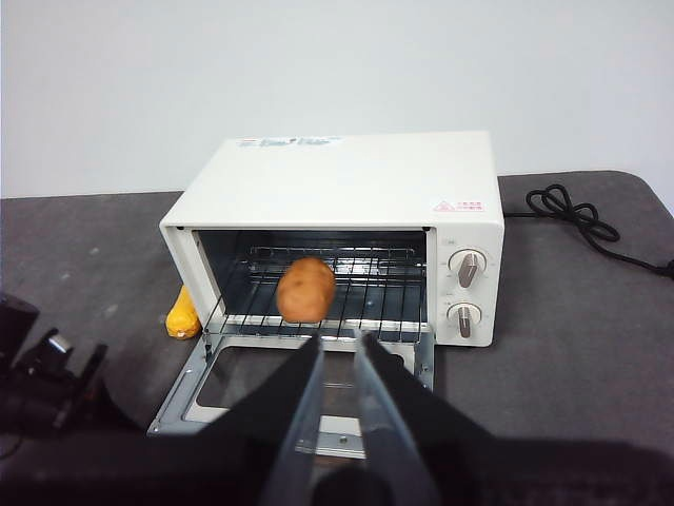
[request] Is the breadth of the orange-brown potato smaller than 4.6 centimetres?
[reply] No
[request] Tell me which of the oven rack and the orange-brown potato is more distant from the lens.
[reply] The oven rack
